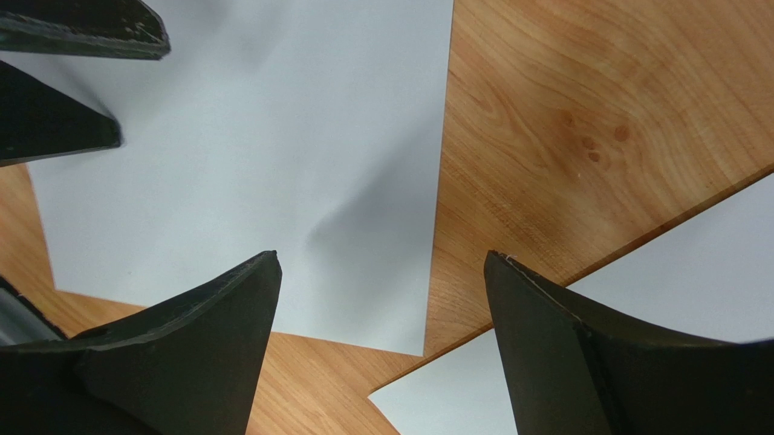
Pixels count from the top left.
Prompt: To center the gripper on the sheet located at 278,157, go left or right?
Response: Left

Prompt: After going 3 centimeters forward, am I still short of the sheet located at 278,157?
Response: Yes

